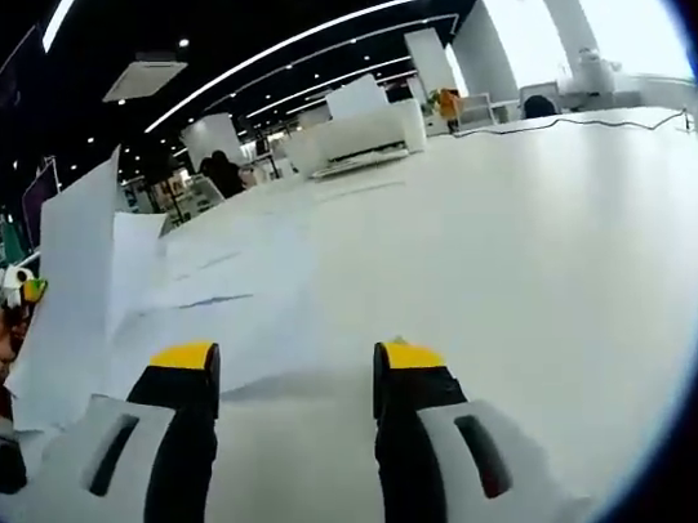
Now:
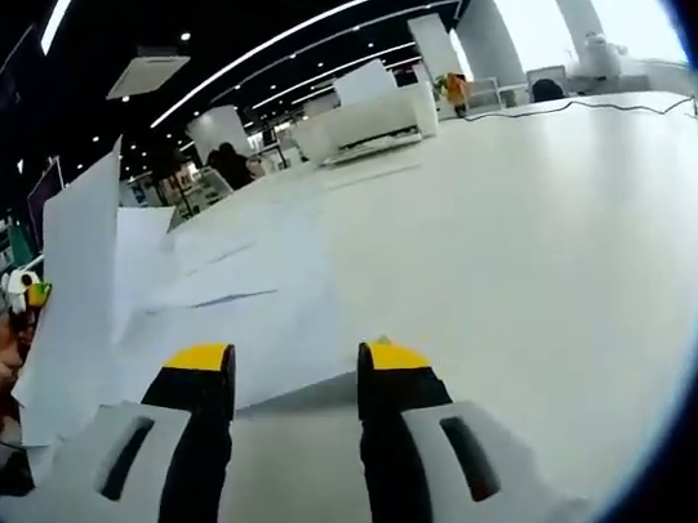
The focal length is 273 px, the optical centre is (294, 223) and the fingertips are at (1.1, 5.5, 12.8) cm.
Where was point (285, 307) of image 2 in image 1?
[270, 310]
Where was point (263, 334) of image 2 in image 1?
[247, 335]
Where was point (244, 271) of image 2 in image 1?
[232, 276]
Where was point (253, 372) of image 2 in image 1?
[234, 371]
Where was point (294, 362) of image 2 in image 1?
[274, 362]
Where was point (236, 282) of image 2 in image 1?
[224, 287]
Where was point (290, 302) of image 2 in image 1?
[275, 306]
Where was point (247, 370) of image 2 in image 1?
[229, 366]
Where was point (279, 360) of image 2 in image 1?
[258, 358]
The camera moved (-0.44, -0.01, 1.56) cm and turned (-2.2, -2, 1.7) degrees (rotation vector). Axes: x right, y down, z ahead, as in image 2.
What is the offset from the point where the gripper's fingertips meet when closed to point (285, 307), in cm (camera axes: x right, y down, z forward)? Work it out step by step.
Match in image 1: (270, 310)
Lens distortion: small
With the camera's turn undone = (270, 310) rotated by (2.2, 2, -1.7) degrees = (282, 299)
Shift in y = 299 - 307 = -8 px, too small to triangulate
Depth by eye ≈ 19.0 cm
Right of the camera ≈ -0.7 cm
Down from the camera ≈ 6.1 cm
Offset = (right, down, depth) - fingertips = (-0.7, 6.1, 19.0) - (1.1, 5.5, 12.8) = (-1.8, 0.6, 6.2) cm
Would closing now pinch that exact spot? no
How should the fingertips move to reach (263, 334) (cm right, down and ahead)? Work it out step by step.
Match in image 1: (247, 335)
Lens distortion: too large to triangulate
Depth by eye ≈ 16.7 cm
Right of the camera ≈ -2.0 cm
Down from the camera ≈ 7.3 cm
Offset = (right, down, depth) - fingertips = (-2.0, 7.3, 16.7) - (1.1, 5.5, 12.8) = (-3.1, 1.8, 3.9) cm
Would closing now pinch that exact spot? no
